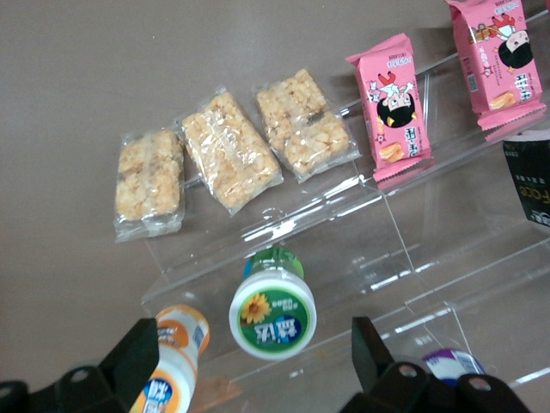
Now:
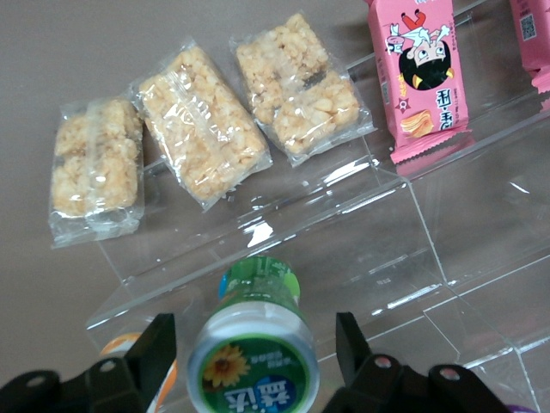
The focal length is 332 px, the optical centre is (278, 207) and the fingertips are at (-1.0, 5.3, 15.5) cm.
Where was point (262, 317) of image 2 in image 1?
[279, 277]
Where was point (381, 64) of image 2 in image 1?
[365, 108]
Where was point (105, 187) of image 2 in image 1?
[157, 196]
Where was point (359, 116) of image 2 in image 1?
[349, 146]
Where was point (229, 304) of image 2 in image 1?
[255, 272]
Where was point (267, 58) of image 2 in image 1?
[280, 101]
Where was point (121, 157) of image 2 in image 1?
[169, 174]
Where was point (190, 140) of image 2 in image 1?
[221, 162]
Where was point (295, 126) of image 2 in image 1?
[301, 153]
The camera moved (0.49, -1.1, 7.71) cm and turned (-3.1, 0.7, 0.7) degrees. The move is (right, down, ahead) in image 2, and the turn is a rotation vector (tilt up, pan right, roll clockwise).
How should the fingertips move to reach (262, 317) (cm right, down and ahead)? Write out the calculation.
Same point in image 1: (279, 277)
Lens distortion: small
Corrected for the turn = (279, 277) rotated by (3.1, -0.7, -0.7) degrees = (276, 258)
Disparity in y = 258 - 317 = -59 px
Pixels from centre = 258 - 207 = 51 px
Depth = (focal length * move down - pixels from centre * move ahead) / disparity = (332 * (-1.1) - 51 * 7.71) / (-59) = (-365.2 - 393.21) / (-59) = -758.41 / (-59) = 12.9 cm
Right of the camera = (x - centre x) * depth / focal length = (262 - 278) * 12.9 / 332 = -0.6 cm
Down from the camera = (y - centre y) * depth / focal length = (317 - 207) * 12.9 / 332 = 4.3 cm
From the fingertips = (right, down, depth) - fingertips = (-0.6, 4.3, 12.9) - (-1.0, 5.3, 15.5) = (0.4, -1.0, -2.6) cm
Between the fingers? maybe
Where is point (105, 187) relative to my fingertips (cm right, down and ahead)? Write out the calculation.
Same point in image 1: (157, 196)
Lens distortion: small
Corrected for the turn = (157, 196) rotated by (3.1, -0.7, -0.7) degrees = (152, 179)
Disparity in x = 152 - 105 = 47 px
Pixels from centre = 152 - 278 = -126 px
Depth = (focal length * move right - pixels from centre * move ahead) / disparity = (332 * 0.49 - (-126) * 7.71) / 47 = (162.68 - (-971.46)) / 47 = 1134.14 / 47 = 24.1 cm
Right of the camera = (x - centre x) * depth / focal length = (105 - 278) * 24.1 / 332 = -12.6 cm
Down from the camera = (y - centre y) * depth / focal length = (187 - 207) * 24.1 / 332 = -1.5 cm
From the fingertips = (right, down, depth) - fingertips = (-12.6, -1.5, 24.1) - (-1.0, 5.3, 15.5) = (-11.6, -6.8, 8.6) cm
Between the fingers? no
